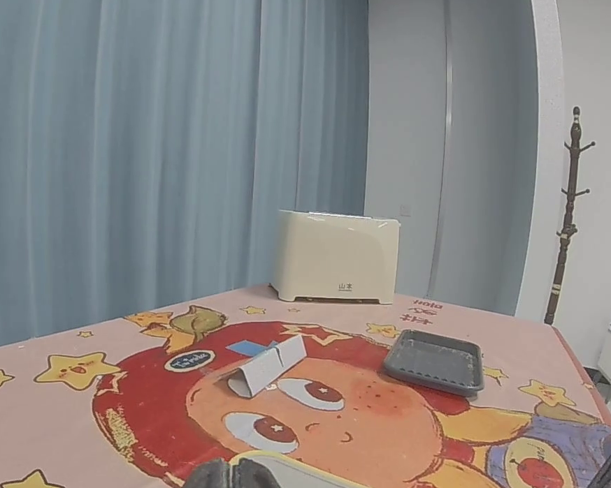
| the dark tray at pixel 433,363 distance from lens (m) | 0.4 |
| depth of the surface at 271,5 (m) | 1.6 |
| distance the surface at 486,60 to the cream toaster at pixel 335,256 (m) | 2.7 |
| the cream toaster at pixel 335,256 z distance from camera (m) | 0.7 |
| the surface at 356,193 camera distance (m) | 2.8 |
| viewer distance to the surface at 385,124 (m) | 2.9 |
